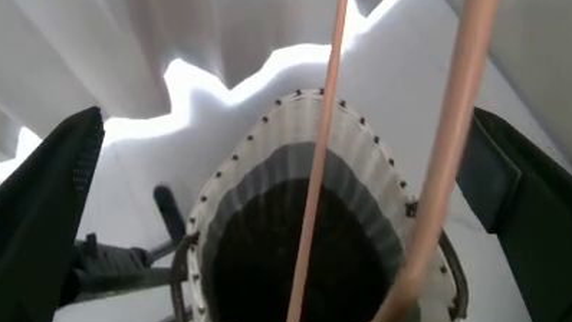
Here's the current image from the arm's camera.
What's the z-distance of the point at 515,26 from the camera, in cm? 114.4 cm
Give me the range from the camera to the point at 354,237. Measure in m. 0.951 m
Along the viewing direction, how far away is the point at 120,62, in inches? 31.4 in
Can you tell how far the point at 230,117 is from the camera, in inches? 43.3 in
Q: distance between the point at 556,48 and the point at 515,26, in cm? 11.2 cm
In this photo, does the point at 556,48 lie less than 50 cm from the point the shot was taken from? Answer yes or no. no
